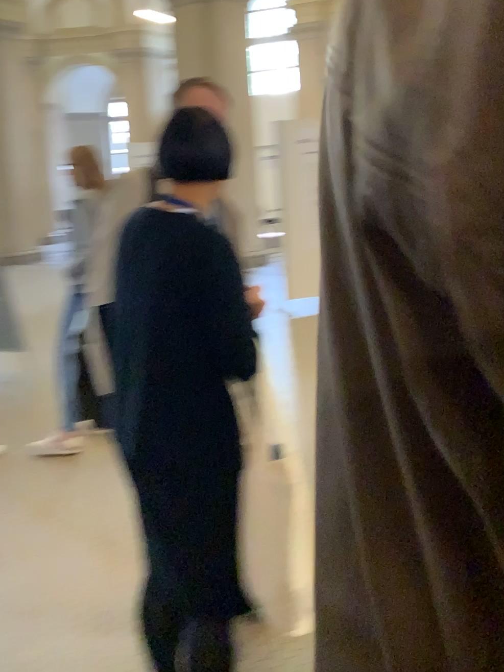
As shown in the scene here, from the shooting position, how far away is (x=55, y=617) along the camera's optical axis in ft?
9.33

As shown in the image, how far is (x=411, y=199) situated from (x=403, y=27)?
0.04 metres

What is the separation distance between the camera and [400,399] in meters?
0.21

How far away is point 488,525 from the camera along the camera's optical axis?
0.19 metres

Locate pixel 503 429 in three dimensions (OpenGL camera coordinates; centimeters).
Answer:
(5, -2, -18)

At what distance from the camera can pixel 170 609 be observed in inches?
80.6

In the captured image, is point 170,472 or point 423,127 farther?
point 170,472

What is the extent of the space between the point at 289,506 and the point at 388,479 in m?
1.69

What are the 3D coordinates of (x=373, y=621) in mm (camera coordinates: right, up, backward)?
(39, -92, -271)

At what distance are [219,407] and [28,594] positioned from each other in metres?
1.55

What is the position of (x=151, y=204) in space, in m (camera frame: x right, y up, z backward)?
(-0.24, 0.31, -1.90)

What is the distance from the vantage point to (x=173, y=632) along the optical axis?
206cm

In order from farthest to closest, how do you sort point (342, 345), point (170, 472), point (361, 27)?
point (170, 472)
point (342, 345)
point (361, 27)

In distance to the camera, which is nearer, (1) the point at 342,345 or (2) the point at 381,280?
(2) the point at 381,280

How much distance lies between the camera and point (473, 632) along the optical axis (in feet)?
0.69

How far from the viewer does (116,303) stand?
1927 mm

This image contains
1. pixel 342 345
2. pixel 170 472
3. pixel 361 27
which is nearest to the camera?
pixel 361 27

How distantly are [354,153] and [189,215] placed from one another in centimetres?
167

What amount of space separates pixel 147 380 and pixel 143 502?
321 mm

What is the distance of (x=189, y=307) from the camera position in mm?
1778

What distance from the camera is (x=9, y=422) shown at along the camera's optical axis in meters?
5.06

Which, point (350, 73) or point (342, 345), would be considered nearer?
point (350, 73)

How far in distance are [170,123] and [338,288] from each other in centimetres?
171
